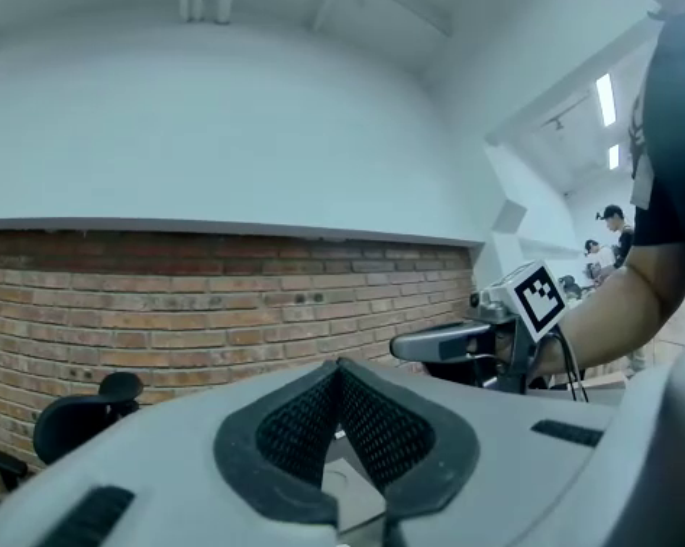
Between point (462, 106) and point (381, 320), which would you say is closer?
point (381, 320)

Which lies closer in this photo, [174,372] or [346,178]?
[174,372]

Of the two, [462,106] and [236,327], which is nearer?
[236,327]

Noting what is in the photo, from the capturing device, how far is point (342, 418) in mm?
103

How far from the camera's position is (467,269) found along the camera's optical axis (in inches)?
49.64

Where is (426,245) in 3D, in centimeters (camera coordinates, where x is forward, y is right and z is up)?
(112.5, 44.9, 14.5)

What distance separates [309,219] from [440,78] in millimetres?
1797

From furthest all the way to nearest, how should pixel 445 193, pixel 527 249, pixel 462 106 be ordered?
pixel 527 249
pixel 462 106
pixel 445 193

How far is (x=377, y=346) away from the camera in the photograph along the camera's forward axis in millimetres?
870

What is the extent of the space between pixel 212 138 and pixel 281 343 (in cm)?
74.4

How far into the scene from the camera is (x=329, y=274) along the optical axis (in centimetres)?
83.8

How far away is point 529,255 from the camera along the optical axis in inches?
55.05

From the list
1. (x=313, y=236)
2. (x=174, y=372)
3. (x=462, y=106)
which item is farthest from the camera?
(x=462, y=106)

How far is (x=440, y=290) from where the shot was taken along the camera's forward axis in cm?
110.7

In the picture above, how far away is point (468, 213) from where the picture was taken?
117.8 cm

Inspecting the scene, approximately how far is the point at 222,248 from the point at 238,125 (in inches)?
18.10

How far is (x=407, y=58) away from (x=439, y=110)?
0.548 meters

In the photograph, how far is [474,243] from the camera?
3.846 feet

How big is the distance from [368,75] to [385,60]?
1.785 feet

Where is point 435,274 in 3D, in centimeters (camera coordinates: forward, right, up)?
(111.1, 48.6, -0.9)

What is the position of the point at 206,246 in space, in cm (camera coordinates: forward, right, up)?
(64.5, -45.1, 8.3)

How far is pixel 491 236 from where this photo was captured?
1.144 m

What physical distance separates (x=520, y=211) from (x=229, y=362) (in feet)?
5.626
